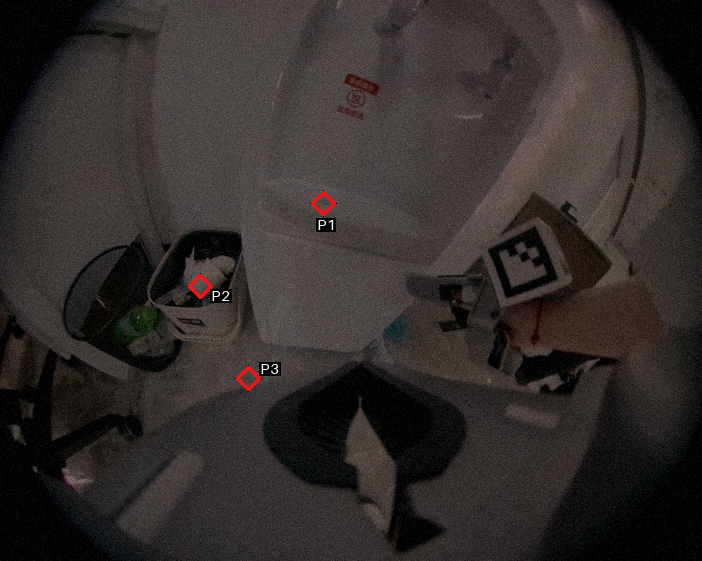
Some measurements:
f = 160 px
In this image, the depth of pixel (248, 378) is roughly thirty-six centimetres.
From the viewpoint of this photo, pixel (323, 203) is sixteen centimetres away.
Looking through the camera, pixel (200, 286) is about twenty-eight centimetres away.
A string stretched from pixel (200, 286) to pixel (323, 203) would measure thirty-four centimetres.
